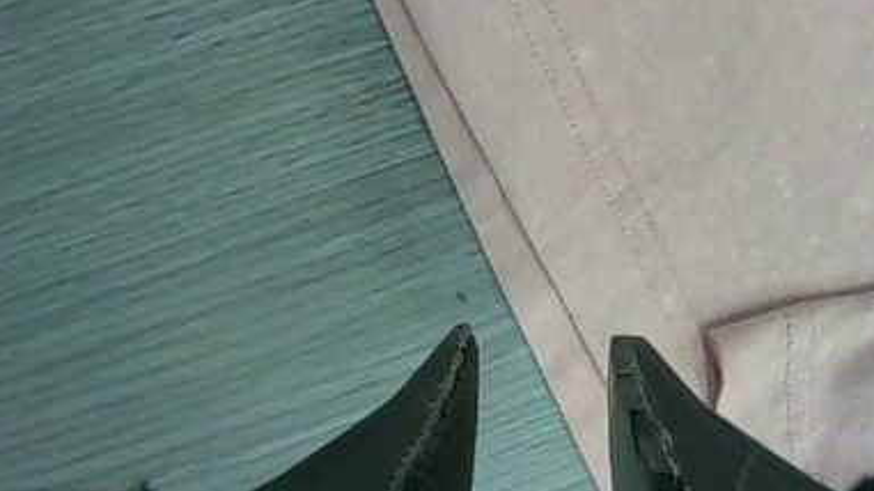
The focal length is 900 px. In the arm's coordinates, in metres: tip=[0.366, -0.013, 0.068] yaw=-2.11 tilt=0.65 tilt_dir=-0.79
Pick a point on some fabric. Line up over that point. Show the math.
Fabric: pixel (845, 26)
Going straight down, the gripper lands at: (505, 262)
Error right in the image ≈ 0.077 m
Error up in the image ≈ 0.051 m
Image right, in the arm's axes = (cos(yaw), sin(yaw)) = (cos(-2.11), sin(-2.11)) = (-0.513, -0.858)
Image up, in the arm's axes = (-sin(yaw), cos(yaw)) = (0.858, -0.513)
Move = error right × image right + error up × image up = 0.077 × (-0.513, -0.858) + 0.051 × (0.858, -0.513) = (0.004, -0.092) m
Goal = tip + move = (0.366, -0.013) + (0.004, -0.092) = (0.370, -0.105) m
Length of the move = √(0.004² + (-0.092)²) = 0.092 m
Already lined up (within 0.02 m)? 0.092 ≥ 0.02, so no
